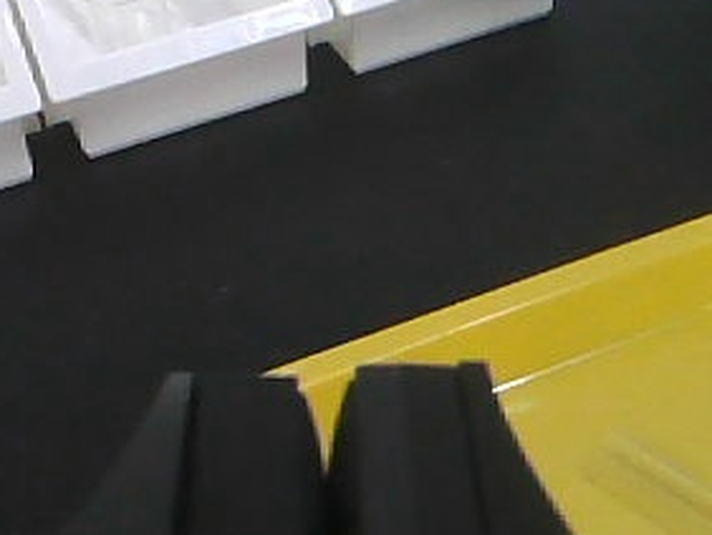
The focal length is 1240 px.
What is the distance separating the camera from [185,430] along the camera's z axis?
0.344ft

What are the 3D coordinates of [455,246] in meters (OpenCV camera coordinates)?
(0.046, -0.010, 0.575)

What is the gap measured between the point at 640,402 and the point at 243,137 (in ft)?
0.88

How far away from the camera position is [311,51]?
0.71 metres

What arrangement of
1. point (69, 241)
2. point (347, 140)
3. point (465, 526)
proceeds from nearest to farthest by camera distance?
point (465, 526) → point (69, 241) → point (347, 140)

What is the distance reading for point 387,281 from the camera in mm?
560

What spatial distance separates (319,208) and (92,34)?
0.756ft

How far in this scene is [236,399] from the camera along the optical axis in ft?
0.36

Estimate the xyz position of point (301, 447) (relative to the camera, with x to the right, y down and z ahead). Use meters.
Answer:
(-0.004, 0.015, 0.104)

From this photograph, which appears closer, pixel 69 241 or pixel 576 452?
pixel 576 452

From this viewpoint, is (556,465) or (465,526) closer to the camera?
(465,526)

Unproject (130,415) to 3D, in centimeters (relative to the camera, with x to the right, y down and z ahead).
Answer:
(-9.2, 6.0, 51.3)

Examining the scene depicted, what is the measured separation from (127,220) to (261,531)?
0.53 m

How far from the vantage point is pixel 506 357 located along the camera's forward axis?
1.634ft

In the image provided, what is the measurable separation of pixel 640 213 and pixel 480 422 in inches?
19.34

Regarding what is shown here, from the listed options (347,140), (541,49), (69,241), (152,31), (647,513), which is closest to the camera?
(647,513)

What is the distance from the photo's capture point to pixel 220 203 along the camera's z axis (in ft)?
2.02

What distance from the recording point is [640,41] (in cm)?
69.6

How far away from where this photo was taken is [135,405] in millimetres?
516

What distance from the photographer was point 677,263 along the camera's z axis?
0.51 m

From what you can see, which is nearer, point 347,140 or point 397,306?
point 397,306

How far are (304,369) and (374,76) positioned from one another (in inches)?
10.32

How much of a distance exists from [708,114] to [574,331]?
0.625 ft
